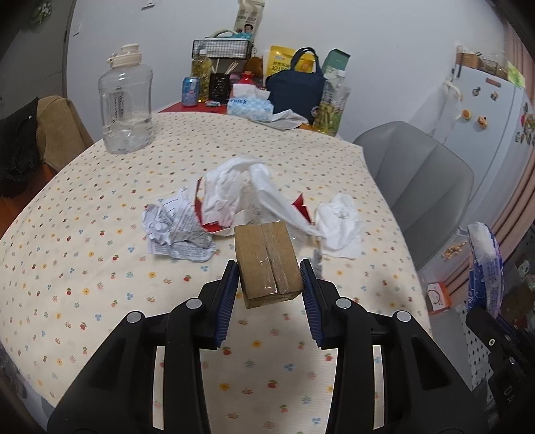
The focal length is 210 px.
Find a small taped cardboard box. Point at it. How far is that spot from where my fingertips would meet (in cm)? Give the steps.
Where the fingertips would meet: at (266, 267), depth ≈ 13.1 cm
Small taped cardboard box: at (262, 244), depth ≈ 11.5 cm
Forward = object depth − fingertip depth = 11.5 − 13.1 = -1.6 cm
Right of the fingertips ≈ -0.2 cm
Down from the fingertips ≈ -1.8 cm
Distance = √(forward² + right² + down²) = √((-1.6)² + (-0.2)² + (-1.8)²) = 2.4 cm
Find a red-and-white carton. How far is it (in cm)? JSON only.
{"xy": [214, 225], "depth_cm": 20.6}
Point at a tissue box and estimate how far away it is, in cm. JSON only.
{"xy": [249, 105], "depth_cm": 55.2}
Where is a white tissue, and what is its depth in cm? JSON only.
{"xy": [341, 224], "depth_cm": 26.2}
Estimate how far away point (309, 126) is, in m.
0.668
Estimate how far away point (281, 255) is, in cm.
11.1
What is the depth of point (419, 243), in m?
0.476
